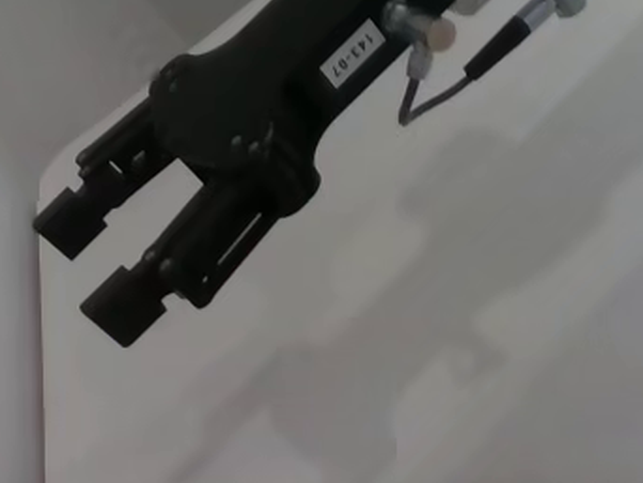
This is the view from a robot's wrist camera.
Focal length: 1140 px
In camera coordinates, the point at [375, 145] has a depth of 51.5 centimeters.
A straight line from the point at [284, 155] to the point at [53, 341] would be 35.4 centimeters long.
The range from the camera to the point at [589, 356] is 38.3 centimeters.
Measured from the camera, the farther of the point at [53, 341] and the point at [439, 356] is the point at [53, 341].
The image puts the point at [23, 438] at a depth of 55.5 centimeters.
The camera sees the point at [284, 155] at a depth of 26.9 centimeters.
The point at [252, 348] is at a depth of 49.0 centimeters.
